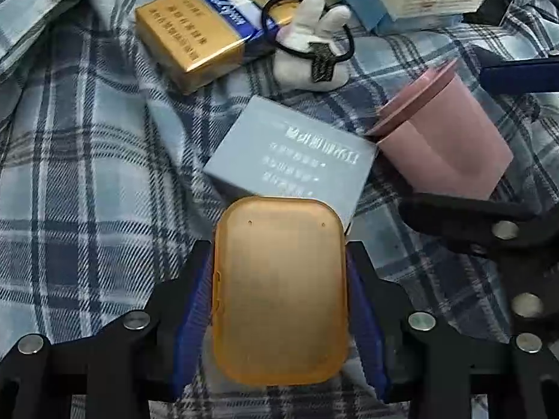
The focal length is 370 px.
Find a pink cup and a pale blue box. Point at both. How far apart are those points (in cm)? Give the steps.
Pink cup: at (444, 141), depth: about 14.5 cm
Pale blue box: at (291, 155), depth: about 15.4 cm
Difference in the image plane: about 6.5 cm
Depth difference = 15.4 - 14.5 = 0.9 cm
Total distance = sqrt(difference in the image plane^2 + depth difference^2) = sqrt(6.5^2 + 0.9^2) = 6.6 cm
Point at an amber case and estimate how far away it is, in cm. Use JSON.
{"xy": [280, 290], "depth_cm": 10.2}
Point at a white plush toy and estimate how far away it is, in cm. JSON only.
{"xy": [312, 50], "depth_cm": 17.3}
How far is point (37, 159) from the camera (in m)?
0.139
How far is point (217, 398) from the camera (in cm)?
11.2
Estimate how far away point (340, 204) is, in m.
0.143
